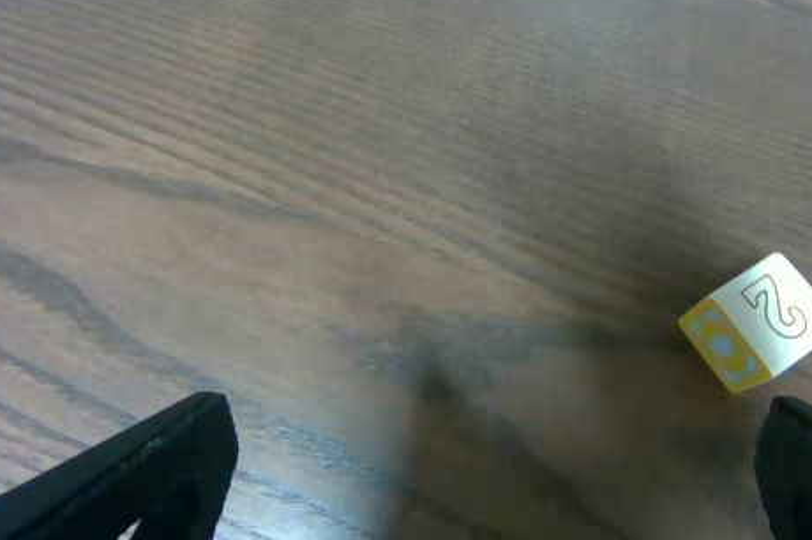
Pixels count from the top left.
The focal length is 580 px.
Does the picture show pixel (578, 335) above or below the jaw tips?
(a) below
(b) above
b
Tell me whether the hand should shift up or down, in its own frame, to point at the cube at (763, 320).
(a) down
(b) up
a
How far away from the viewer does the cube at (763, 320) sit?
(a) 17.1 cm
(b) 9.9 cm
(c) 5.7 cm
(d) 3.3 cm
a
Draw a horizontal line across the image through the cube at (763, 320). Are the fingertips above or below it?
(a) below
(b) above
a
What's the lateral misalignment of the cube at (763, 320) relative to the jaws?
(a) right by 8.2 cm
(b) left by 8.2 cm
a
